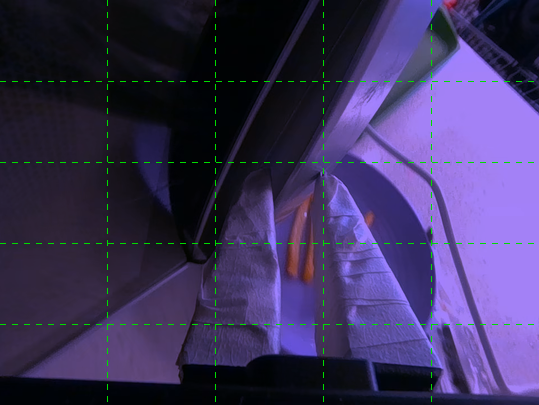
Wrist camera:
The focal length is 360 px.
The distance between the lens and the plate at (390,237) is 337 mm.
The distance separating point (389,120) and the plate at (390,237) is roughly 151 mm.
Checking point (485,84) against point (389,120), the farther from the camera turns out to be point (485,84).
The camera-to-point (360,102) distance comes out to 120 mm.
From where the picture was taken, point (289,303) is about 257 mm away.
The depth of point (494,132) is 495 mm.
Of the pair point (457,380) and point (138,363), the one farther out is point (457,380).
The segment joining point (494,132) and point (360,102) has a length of 468 mm.
